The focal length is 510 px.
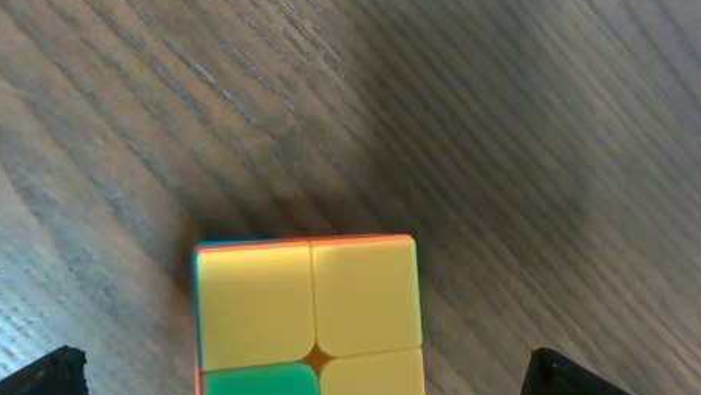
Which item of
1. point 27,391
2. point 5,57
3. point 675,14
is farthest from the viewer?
point 675,14

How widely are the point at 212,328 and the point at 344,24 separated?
110mm

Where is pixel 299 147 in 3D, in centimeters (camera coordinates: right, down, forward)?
(-1.7, -1.6, 16.1)

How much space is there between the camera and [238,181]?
0.506 feet

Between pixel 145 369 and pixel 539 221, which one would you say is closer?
pixel 145 369

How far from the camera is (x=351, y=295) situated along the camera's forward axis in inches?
4.38

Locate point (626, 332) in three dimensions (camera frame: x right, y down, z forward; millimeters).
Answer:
(99, 49, 195)

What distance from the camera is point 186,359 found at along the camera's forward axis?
0.480 ft

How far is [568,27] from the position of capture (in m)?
0.196

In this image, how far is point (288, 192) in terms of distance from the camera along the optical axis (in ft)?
0.521

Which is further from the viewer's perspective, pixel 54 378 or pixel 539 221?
pixel 539 221

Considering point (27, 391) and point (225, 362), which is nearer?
point (27, 391)

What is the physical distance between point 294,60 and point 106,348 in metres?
0.104

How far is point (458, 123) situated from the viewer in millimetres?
179

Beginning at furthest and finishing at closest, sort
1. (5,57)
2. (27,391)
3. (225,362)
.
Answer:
(5,57) → (225,362) → (27,391)

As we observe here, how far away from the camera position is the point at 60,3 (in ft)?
0.461

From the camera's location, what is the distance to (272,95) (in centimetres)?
15.9

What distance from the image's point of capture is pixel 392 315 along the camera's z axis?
0.373ft

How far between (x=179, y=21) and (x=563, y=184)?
14.3 centimetres

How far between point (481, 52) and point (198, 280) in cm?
13.1

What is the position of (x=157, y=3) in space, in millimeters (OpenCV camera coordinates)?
(-59, -59, 149)

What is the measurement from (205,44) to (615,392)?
135 mm

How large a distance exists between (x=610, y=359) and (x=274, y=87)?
0.153 meters
